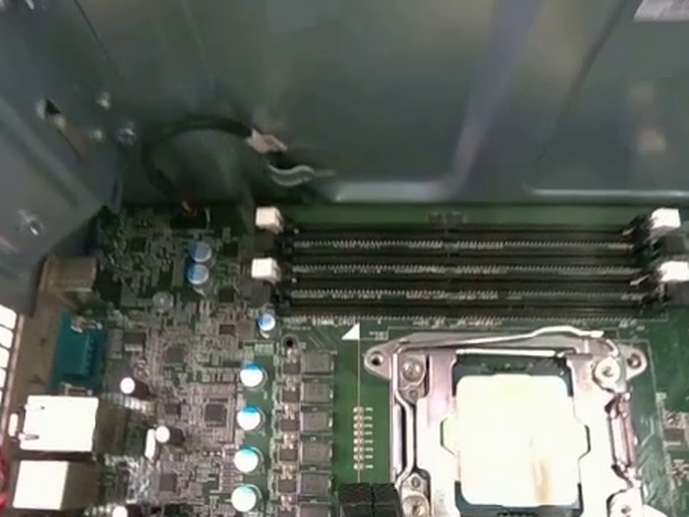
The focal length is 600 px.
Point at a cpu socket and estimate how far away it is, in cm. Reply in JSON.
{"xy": [512, 439], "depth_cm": 20.2}
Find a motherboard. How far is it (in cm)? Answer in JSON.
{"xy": [587, 386], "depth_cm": 20.9}
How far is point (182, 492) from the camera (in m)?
0.207
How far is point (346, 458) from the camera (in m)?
0.209
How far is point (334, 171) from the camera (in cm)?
22.6
